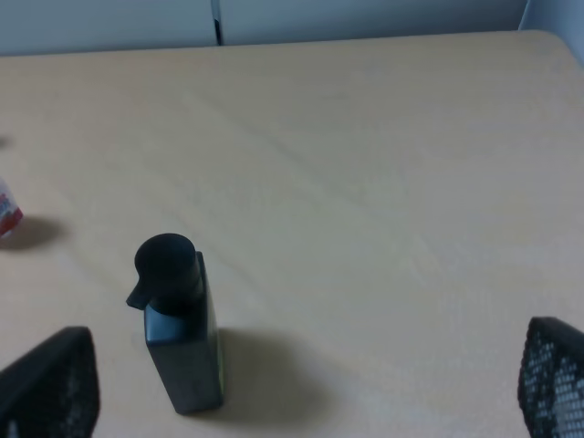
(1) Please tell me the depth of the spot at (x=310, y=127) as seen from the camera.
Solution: about 57.0 centimeters
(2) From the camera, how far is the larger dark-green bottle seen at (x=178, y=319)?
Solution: about 31.1 centimeters
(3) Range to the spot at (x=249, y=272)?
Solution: about 45.5 centimeters
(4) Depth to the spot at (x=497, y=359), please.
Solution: about 40.8 centimeters
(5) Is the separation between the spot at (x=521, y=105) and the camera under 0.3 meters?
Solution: no
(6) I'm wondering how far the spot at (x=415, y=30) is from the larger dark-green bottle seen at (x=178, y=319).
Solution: about 53.3 centimeters
